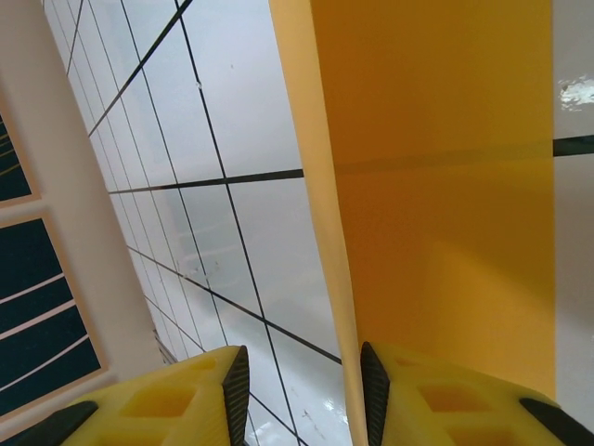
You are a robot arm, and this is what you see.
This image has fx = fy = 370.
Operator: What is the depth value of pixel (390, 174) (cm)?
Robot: 11.8 centimeters.
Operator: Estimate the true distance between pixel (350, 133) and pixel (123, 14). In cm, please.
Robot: 26.1 centimeters.
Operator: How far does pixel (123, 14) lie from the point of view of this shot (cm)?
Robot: 28.6 centimeters.
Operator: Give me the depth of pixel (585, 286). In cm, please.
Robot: 8.8 centimeters.
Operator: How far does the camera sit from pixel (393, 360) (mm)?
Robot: 78 millimeters.
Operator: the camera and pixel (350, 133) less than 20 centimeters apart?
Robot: Yes.
